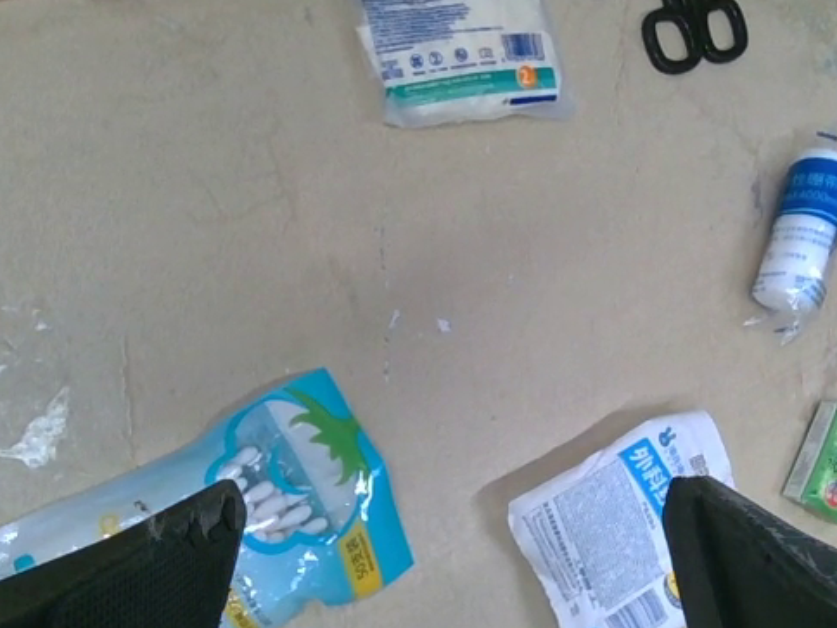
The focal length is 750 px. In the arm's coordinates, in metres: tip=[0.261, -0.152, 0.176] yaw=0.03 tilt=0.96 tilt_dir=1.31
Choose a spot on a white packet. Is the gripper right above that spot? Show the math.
White packet: at (457, 26)
Where the gripper would land: (336, 459)
Gap right in the picture ~ 0.044 m
Gap up in the picture ~ 0.179 m
Picture right, in the arm's axes = (cos(yaw), sin(yaw)) = (cos(0.03), sin(0.03)) = (1.000, 0.030)
Picture up, in the arm's axes = (-sin(yaw), cos(yaw)) = (-0.030, 1.000)
Move = gap right * picture right + gap up * picture up = 0.044 * (1.000, 0.030) + 0.179 * (-0.030, 1.000) = (0.039, 0.180) m
Goal = tip + move = (0.261, -0.152) + (0.039, 0.180) = (0.300, 0.028) m
Distance to move = sqrt(0.039**2 + 0.180**2) = 0.184 m
Lined up (within 0.02 m)? 0.184 >= 0.02, so no
